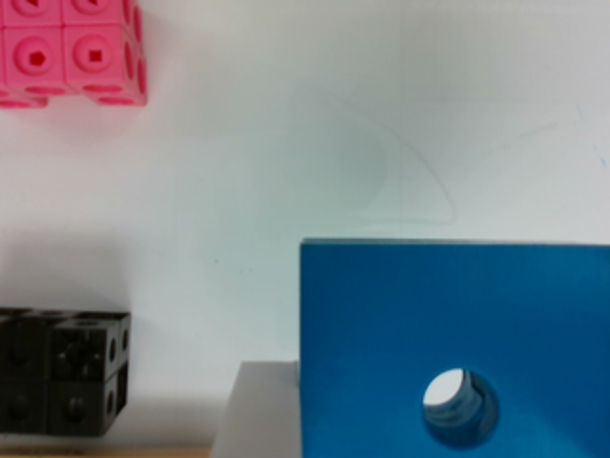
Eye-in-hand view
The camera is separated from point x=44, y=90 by 8.2 in.
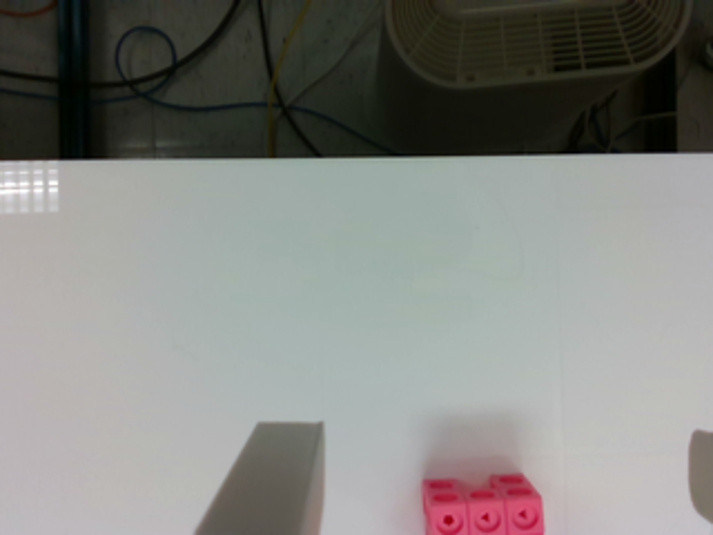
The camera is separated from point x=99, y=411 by 15.5 in.
